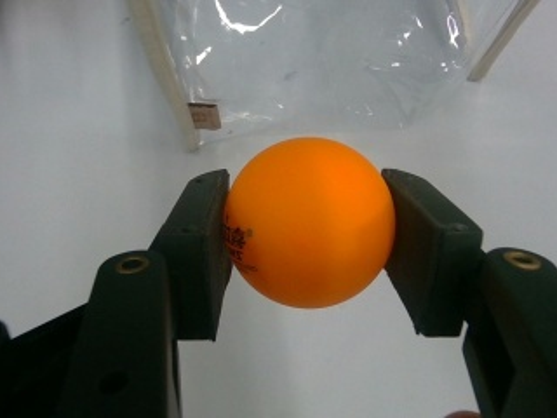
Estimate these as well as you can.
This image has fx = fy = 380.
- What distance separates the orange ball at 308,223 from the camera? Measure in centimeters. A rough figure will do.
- about 8 centimeters
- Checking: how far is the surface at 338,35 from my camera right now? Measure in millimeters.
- about 297 millimeters
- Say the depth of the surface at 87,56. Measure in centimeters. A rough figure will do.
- about 30 centimeters
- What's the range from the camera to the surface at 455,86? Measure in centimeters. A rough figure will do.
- about 29 centimeters
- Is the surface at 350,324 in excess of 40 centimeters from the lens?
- no
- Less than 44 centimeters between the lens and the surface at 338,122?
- yes
